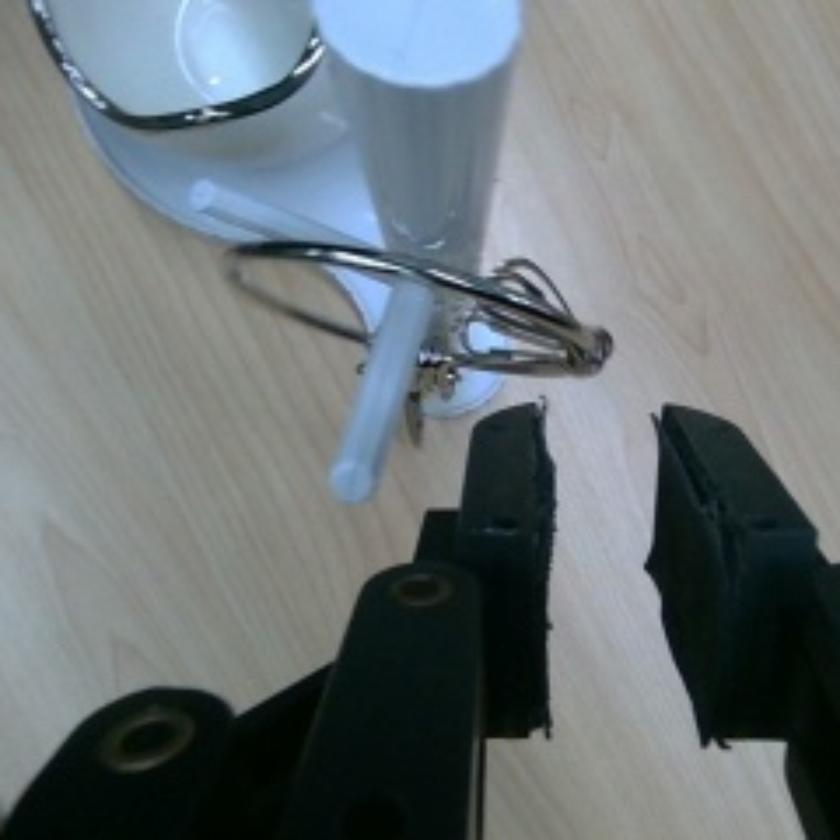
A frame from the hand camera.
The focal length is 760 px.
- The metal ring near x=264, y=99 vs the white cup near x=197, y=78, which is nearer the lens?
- the metal ring
